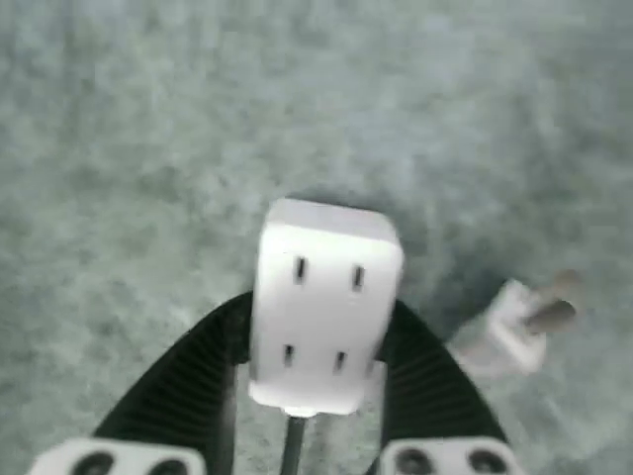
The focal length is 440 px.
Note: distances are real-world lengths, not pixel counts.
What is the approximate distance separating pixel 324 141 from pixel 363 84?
15 mm

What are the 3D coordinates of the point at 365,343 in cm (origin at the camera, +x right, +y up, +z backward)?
(1.0, -2.5, -10.6)

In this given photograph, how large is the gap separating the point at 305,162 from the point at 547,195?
5.6 cm

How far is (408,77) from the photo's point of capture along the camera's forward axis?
0.092 metres

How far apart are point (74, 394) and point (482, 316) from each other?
134 millimetres

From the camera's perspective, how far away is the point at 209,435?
0.274 ft

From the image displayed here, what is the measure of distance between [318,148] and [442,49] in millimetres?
33

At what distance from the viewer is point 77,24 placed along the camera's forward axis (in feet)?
0.297

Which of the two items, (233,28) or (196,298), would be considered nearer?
(233,28)

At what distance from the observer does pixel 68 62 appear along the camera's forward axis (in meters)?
0.094

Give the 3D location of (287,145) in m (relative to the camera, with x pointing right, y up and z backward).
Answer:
(-0.009, 0.021, -0.102)

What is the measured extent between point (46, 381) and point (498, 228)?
0.149 metres

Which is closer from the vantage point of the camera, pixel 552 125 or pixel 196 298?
pixel 552 125

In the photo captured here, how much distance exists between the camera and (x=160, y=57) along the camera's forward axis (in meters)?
0.093

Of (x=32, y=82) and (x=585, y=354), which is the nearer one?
(x=32, y=82)

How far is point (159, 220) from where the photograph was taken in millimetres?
114

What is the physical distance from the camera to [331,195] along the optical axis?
0.108 m

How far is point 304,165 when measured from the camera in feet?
0.342

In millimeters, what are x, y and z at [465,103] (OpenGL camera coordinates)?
(29, 28, -94)

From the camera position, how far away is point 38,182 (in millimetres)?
110

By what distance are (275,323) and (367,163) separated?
0.043m
